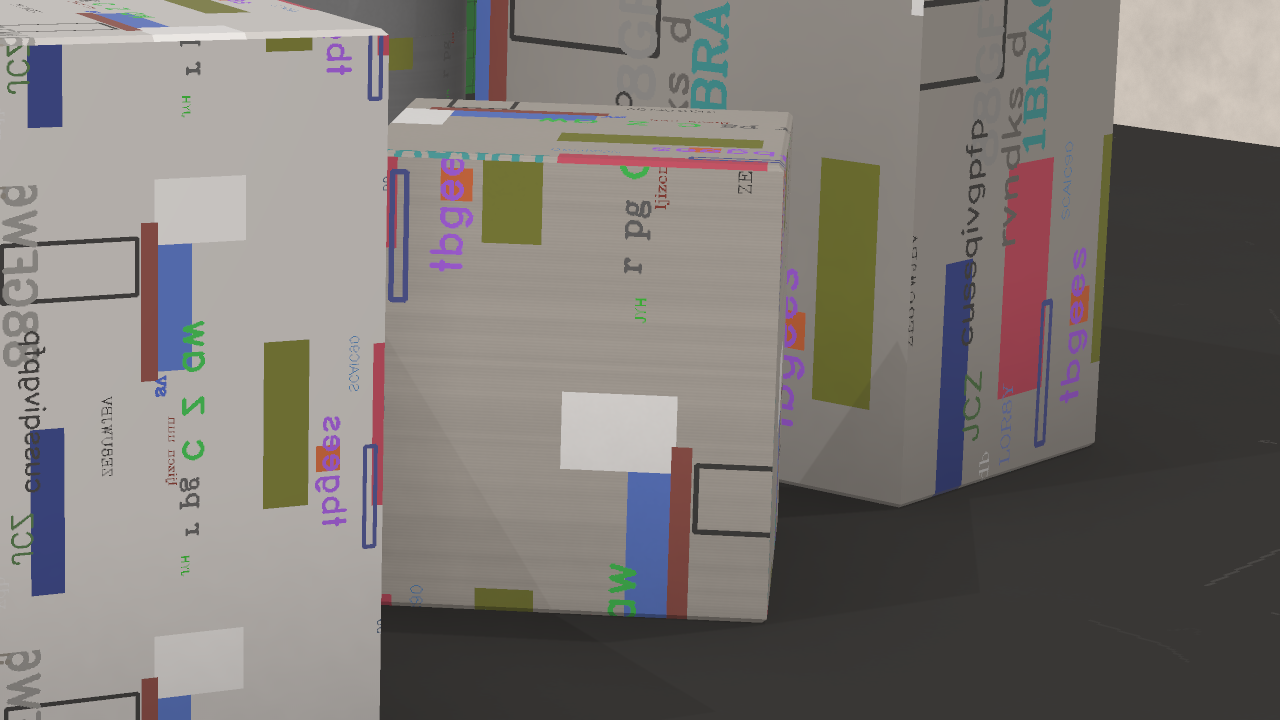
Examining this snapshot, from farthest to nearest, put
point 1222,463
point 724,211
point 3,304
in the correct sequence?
1. point 1222,463
2. point 724,211
3. point 3,304

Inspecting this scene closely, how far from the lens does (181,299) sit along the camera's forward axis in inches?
17.11

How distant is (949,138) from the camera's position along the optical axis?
59.8 centimetres

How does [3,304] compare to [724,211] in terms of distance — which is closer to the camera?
[3,304]

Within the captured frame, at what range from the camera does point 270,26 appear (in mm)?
439

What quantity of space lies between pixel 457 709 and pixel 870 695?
6.1 centimetres

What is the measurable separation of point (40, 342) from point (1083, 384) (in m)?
0.273

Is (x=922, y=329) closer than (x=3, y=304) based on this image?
No

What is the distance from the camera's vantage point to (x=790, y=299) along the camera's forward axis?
0.612 metres

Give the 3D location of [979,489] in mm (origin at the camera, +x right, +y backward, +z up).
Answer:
(62, -620, -24)

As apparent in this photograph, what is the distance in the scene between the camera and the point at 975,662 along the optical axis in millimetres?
514

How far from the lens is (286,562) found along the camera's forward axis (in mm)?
449

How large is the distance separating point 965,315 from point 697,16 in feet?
0.237

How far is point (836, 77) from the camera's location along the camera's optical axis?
59.9 centimetres

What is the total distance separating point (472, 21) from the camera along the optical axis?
4.255m

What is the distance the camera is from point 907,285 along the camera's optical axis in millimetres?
596

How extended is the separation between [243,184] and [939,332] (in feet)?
0.655

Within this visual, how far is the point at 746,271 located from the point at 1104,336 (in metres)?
0.257

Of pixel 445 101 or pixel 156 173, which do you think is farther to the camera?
pixel 445 101

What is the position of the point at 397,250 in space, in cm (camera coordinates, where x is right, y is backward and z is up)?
(-3.7, -52.2, 1.7)

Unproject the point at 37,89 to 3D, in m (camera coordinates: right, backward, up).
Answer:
(-0.074, -0.420, 0.033)

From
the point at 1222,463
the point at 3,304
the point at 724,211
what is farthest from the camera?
the point at 1222,463

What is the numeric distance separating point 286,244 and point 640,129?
0.121m
